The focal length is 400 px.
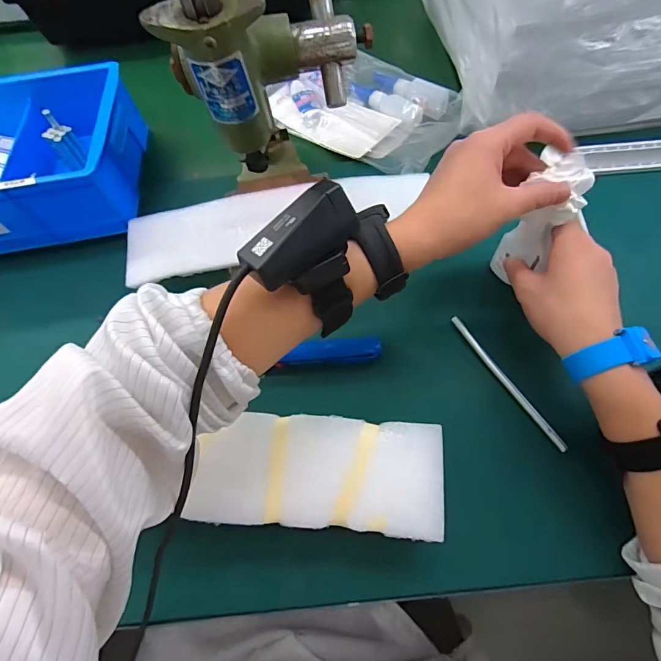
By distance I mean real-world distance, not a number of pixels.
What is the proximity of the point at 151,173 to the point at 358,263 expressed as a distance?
424mm

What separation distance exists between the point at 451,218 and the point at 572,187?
0.355 feet

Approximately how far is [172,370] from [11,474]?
0.273 ft

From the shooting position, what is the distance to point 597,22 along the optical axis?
1.081ft

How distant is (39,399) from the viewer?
0.688 feet

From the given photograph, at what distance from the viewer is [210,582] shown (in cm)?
34.1

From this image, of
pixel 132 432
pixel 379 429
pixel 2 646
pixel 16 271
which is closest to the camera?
pixel 2 646

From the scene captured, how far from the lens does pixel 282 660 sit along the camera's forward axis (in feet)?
1.36

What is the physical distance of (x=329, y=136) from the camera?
0.49 metres

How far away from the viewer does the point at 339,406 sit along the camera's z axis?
1.347 ft

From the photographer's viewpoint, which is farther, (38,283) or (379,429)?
(38,283)

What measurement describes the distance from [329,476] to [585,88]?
1.494 ft

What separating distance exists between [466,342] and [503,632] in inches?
21.17

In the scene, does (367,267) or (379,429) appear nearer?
(367,267)

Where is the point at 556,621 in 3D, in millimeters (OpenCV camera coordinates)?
(336, 427, 600)

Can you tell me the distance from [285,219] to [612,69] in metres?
0.39

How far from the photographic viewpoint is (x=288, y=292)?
24.6 centimetres

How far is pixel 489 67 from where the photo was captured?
0.39 m

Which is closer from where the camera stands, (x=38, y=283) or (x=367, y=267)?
(x=367, y=267)

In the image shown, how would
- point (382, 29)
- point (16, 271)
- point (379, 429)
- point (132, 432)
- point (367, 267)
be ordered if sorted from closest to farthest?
1. point (132, 432)
2. point (367, 267)
3. point (379, 429)
4. point (16, 271)
5. point (382, 29)

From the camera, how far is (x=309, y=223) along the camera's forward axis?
225 millimetres

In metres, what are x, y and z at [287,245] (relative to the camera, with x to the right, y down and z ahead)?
(-0.023, -0.048, 0.223)

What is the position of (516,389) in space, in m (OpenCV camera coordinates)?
(0.172, 0.053, 0.364)
